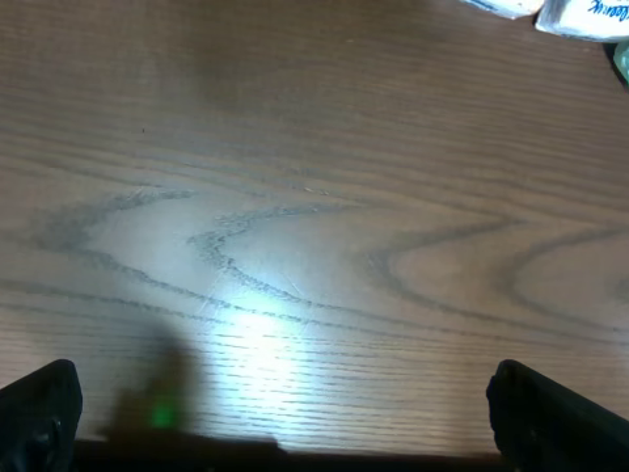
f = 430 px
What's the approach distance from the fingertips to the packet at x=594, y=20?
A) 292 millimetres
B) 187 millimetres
B
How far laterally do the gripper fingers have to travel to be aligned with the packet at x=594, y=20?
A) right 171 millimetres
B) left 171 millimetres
A
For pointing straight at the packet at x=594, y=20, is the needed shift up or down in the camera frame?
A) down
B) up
B
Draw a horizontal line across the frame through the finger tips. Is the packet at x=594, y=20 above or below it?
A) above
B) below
A
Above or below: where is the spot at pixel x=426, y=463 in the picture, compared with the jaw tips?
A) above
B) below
B
